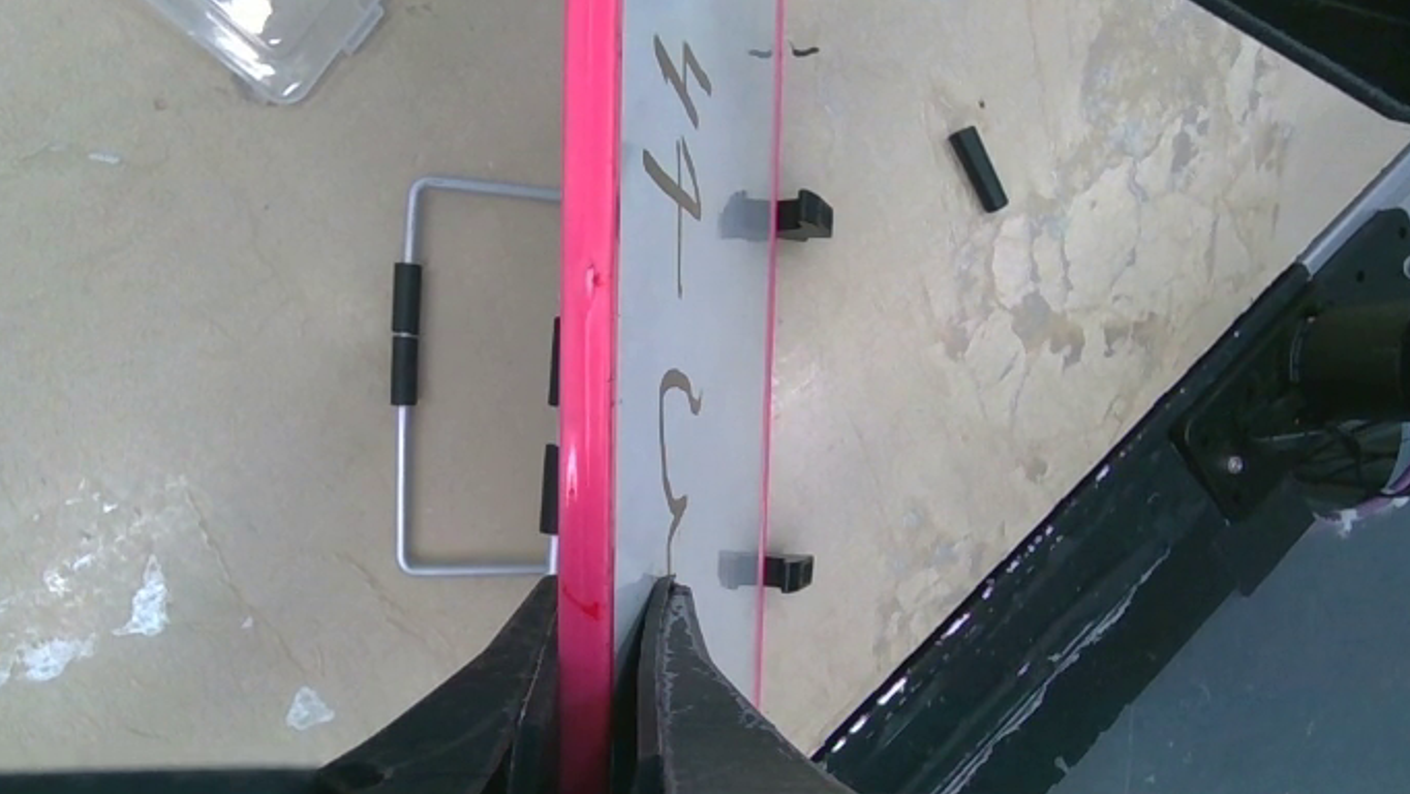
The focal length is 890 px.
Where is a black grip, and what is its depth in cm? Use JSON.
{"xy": [968, 143], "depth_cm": 40.7}
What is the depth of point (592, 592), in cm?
10.5
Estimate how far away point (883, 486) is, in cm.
41.7
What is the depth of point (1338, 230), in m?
0.49
